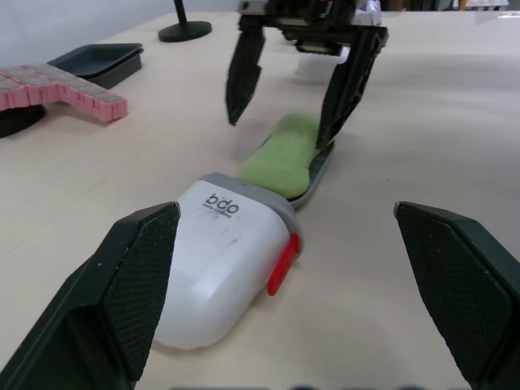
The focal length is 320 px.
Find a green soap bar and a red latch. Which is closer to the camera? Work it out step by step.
Green soap bar: at (279, 166), depth ≈ 19.4 cm
Red latch: at (282, 267), depth ≈ 14.7 cm
Comparison: 14.7 < 19.4
Closer: red latch
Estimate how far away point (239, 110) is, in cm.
23.1
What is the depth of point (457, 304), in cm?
7.1
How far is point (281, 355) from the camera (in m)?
0.128
